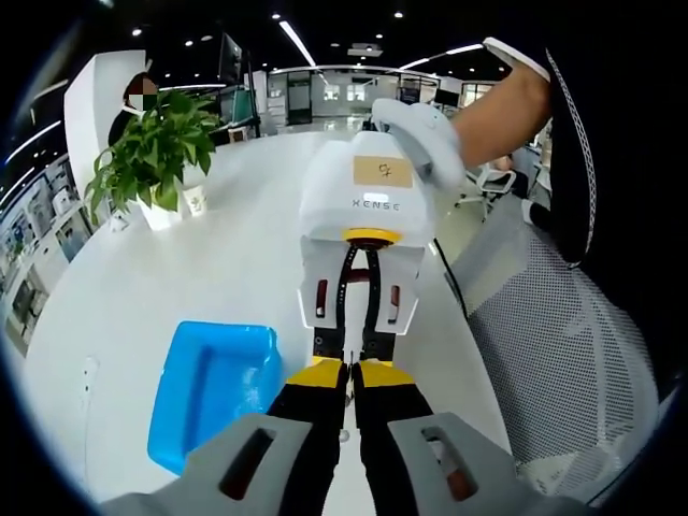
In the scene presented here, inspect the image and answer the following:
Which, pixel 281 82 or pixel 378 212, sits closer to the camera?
pixel 378 212

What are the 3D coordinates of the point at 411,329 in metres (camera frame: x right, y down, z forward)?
(0.078, 0.087, 0.265)

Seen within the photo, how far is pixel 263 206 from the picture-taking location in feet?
1.676

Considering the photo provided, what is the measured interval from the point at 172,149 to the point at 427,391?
2.049 feet

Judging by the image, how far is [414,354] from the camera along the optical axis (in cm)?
23.8

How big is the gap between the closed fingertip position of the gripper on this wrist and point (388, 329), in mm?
44

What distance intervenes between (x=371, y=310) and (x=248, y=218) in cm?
41.4

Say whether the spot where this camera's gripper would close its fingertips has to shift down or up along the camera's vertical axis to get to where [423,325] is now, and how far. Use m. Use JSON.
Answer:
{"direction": "down", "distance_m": 0.025}

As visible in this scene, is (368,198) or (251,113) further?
(251,113)

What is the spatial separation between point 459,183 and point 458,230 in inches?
76.83

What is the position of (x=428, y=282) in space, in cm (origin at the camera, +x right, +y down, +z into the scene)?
(12.1, 3.4, 32.6)

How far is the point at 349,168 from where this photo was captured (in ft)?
0.301

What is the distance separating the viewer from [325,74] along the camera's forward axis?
13.541ft

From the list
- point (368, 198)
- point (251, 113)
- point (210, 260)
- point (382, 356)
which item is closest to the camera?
point (368, 198)

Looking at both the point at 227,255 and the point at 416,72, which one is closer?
the point at 227,255

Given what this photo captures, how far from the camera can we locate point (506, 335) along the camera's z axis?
232mm

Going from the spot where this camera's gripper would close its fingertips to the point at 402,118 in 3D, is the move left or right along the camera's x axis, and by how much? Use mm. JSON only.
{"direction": "right", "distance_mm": 22}

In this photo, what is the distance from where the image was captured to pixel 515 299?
239mm

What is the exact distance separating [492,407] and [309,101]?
19.799 ft

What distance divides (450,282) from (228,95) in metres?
5.927

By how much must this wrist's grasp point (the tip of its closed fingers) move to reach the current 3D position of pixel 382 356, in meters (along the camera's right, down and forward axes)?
(0.021, 0.009, 0.032)

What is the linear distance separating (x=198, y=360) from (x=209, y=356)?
16mm

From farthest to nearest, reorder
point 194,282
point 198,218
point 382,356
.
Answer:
point 198,218, point 194,282, point 382,356

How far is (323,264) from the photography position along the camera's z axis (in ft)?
0.506

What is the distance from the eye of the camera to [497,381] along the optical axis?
21.6 centimetres

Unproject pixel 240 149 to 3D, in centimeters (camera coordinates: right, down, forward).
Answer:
(-62.3, -63.5, 110.0)

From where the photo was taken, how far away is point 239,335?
205 mm
